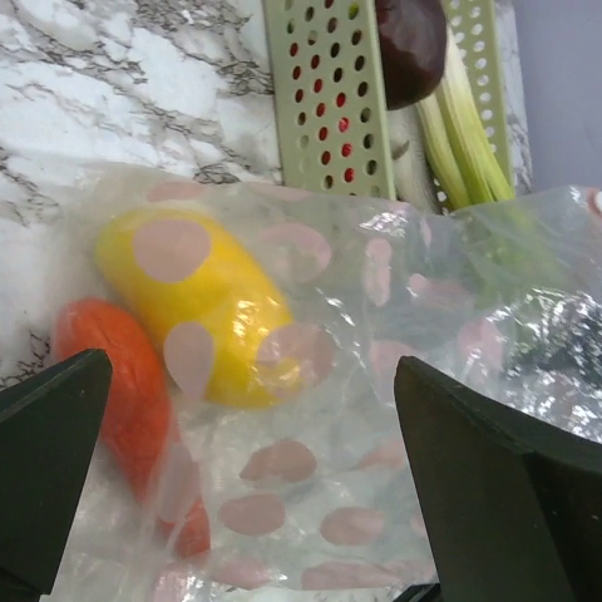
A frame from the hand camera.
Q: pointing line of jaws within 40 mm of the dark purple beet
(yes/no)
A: no
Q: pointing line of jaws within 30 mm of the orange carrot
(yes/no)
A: no
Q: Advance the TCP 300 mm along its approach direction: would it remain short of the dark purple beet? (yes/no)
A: no
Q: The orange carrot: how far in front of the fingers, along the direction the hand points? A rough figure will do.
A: 5 mm
